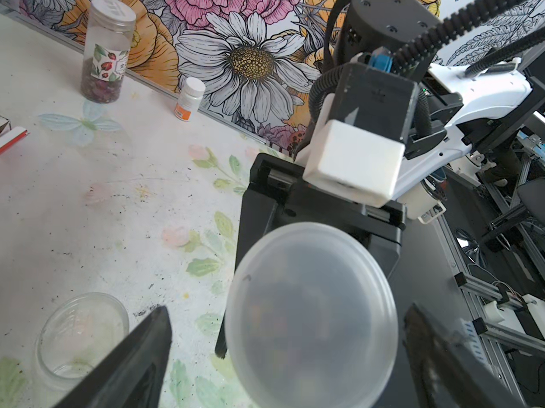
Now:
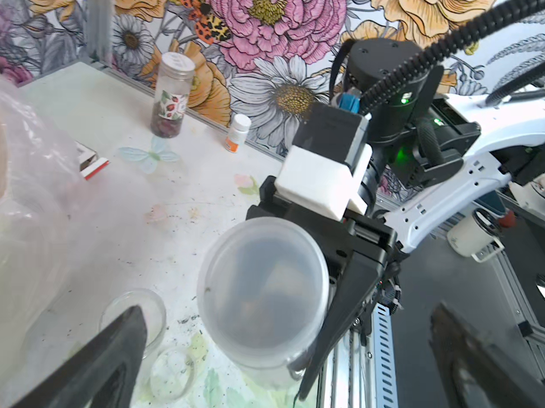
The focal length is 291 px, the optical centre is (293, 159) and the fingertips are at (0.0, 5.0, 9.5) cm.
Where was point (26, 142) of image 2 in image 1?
out of view
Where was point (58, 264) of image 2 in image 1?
out of view
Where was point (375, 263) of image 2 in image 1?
[394, 243]
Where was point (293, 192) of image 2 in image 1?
[337, 180]
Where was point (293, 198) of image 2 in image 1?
[325, 185]
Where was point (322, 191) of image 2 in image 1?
[379, 178]
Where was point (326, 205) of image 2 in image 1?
[383, 194]
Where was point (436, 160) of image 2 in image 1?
[425, 131]
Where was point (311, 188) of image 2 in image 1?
[364, 175]
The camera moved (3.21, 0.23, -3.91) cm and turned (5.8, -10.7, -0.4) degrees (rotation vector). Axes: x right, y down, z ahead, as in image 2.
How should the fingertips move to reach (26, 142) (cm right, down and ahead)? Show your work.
Same point in image 1: out of view, so can't triangulate
Depth ≈ 23.0 cm
Right of the camera ≈ -21.0 cm
Down from the camera ≈ -1.2 cm
Offset = (right, down, depth) - fingertips = (-21.0, -1.2, 23.0) - (0.0, 5.0, 9.5) = (-21.0, -6.2, 13.5) cm
Between the fingers? no
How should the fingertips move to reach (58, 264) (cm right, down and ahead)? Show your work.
Same point in image 1: out of view, so can't triangulate
Depth ≈ 21.9 cm
Right of the camera ≈ -17.6 cm
Down from the camera ≈ 7.4 cm
Offset = (right, down, depth) - fingertips = (-17.6, 7.4, 21.9) - (0.0, 5.0, 9.5) = (-17.6, 2.4, 12.4) cm
Between the fingers? no
